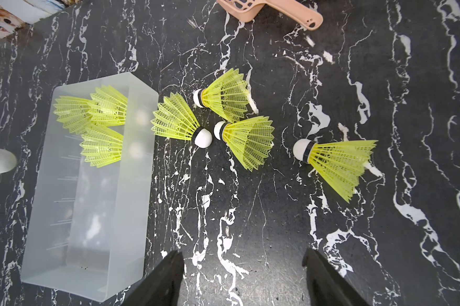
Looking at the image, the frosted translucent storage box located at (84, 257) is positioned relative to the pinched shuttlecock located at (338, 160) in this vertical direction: down.
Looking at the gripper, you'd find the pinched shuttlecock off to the right in this shot.
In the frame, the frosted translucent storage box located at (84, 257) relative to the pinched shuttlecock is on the left.
